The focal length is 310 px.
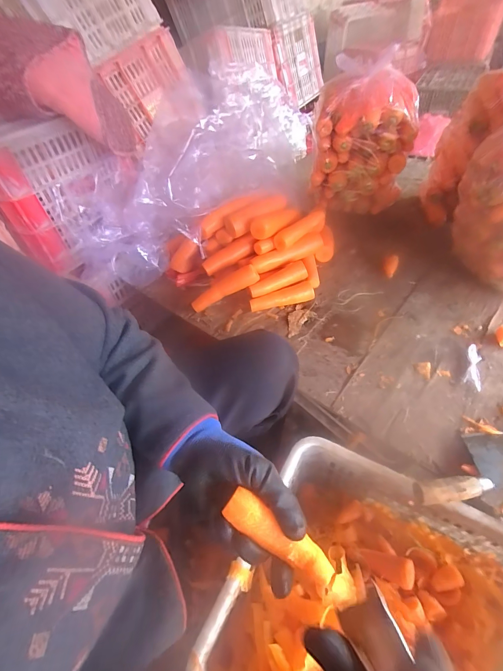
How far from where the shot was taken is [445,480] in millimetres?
430

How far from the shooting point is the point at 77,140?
2.332ft

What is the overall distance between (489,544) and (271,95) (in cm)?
138.8

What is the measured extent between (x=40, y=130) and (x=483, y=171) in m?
0.850

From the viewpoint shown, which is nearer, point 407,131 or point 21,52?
point 21,52

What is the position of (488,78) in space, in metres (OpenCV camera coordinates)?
(0.529, -0.572, 0.692)

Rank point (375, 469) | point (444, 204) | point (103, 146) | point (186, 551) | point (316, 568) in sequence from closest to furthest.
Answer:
point (316, 568) < point (375, 469) < point (186, 551) < point (103, 146) < point (444, 204)

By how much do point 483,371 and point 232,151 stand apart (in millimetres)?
733

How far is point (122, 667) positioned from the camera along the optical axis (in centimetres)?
29.6

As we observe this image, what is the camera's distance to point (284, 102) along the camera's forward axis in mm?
1194

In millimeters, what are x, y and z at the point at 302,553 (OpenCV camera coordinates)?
(43, 186, 259)

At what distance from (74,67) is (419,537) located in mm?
1142

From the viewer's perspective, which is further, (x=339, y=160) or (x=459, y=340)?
(x=339, y=160)

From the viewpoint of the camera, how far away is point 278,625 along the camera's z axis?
1.285ft

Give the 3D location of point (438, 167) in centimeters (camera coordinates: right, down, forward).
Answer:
(49.3, -44.1, 81.6)

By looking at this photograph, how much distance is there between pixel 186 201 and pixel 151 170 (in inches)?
4.43

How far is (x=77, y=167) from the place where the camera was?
0.725 metres

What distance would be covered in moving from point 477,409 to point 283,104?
1223 millimetres

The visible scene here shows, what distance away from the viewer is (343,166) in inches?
32.27

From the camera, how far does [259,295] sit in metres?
0.702

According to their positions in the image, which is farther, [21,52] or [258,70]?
[258,70]

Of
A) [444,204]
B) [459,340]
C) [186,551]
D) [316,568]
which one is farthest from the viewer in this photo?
[444,204]

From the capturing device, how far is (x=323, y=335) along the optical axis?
2.121 ft
